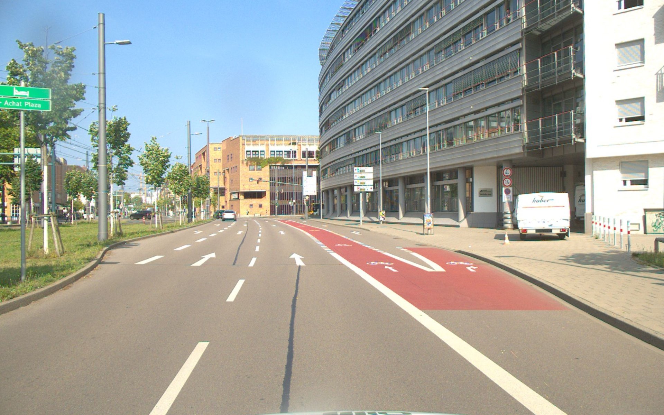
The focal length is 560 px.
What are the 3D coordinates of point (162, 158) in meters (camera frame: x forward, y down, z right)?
(38.50, -3.03, -12.05)

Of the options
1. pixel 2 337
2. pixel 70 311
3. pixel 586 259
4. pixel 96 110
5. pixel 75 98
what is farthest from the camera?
pixel 96 110

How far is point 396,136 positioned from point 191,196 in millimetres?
24047

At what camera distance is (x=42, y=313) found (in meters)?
8.39

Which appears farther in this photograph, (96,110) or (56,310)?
(96,110)

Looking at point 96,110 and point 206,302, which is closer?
point 206,302

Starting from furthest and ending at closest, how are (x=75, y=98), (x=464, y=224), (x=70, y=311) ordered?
(x=464, y=224) → (x=75, y=98) → (x=70, y=311)

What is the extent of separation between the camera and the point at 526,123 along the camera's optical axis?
1324 inches

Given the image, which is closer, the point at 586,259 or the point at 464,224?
the point at 586,259

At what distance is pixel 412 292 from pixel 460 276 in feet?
10.2

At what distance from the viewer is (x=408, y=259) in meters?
18.0

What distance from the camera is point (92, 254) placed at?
17379 mm

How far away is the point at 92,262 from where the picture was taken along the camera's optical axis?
14.8m

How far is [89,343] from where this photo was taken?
6.38 m

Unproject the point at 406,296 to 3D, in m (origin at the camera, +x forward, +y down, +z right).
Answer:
(10.13, 1.60, 1.25)

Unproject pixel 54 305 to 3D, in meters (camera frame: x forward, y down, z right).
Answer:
(8.84, 1.53, -4.48)

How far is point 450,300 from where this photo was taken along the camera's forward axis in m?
9.77

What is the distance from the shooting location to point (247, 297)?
9888 mm

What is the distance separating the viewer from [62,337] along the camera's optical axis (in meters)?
6.72

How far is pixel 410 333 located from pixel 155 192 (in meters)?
34.7

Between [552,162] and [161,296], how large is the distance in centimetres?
3530

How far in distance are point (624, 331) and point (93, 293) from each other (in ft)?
28.7

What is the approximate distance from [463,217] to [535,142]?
408 inches
